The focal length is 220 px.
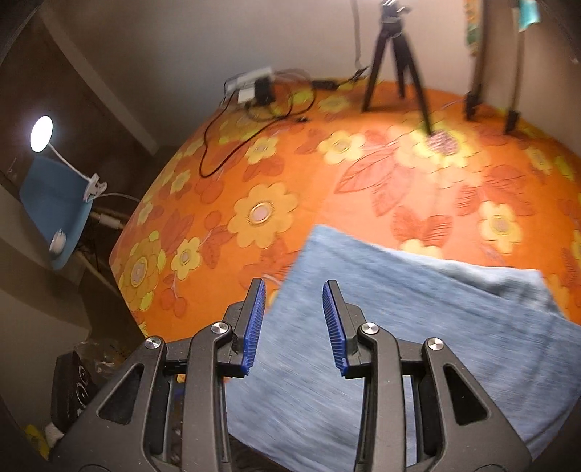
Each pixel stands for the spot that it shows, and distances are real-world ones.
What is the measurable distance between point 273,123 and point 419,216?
320mm

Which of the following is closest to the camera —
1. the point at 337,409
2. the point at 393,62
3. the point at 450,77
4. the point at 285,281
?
the point at 337,409

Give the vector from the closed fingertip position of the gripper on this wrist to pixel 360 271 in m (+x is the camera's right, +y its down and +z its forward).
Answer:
(0.065, 0.003, 0.076)

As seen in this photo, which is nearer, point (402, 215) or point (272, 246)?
point (402, 215)

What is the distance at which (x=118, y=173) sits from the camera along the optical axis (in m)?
1.326

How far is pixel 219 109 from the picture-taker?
569 millimetres

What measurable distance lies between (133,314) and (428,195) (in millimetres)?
492

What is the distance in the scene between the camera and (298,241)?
0.266m

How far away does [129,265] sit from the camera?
0.384 m

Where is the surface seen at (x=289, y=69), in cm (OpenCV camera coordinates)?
(-0.2, -39.9, 45.8)

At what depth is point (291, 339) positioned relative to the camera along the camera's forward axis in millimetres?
196

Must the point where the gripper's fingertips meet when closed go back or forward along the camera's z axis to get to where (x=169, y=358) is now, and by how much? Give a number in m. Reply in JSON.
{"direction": "back", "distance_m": 0.067}

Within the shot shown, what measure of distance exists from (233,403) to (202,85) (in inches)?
34.39

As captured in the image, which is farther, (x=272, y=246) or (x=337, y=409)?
(x=272, y=246)

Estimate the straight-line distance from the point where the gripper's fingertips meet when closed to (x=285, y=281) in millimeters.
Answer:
100

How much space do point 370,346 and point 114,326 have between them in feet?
4.471

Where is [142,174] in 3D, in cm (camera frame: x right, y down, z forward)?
(-112.9, -42.7, 142.9)

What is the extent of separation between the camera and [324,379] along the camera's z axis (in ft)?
0.549

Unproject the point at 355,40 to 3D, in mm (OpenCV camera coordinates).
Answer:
(128, -375, 315)

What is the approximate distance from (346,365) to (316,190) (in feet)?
0.814

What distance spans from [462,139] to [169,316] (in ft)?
1.692

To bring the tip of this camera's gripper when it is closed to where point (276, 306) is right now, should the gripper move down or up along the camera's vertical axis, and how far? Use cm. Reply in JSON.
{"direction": "down", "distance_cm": 3.9}

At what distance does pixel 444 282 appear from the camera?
6.64 inches

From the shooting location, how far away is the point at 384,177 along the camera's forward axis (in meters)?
0.266

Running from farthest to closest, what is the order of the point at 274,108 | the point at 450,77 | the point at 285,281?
the point at 274,108
the point at 450,77
the point at 285,281

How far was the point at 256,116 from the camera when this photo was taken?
0.451 meters
